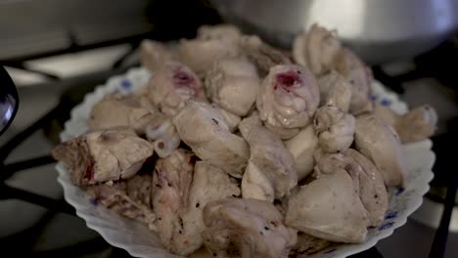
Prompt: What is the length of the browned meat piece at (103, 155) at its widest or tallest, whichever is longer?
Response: 0.066 m or so.

